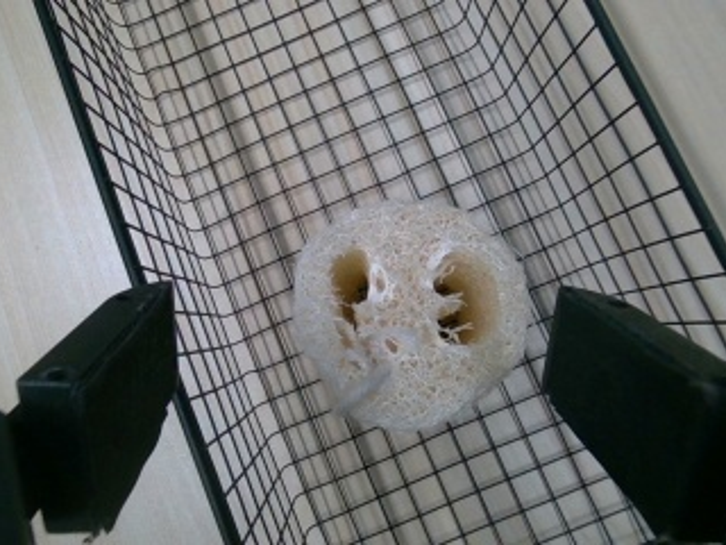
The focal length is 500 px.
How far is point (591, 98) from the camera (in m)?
0.21
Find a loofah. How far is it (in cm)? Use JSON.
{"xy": [411, 289], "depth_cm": 12.9}
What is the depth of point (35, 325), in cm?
21.8
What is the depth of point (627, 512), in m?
0.19
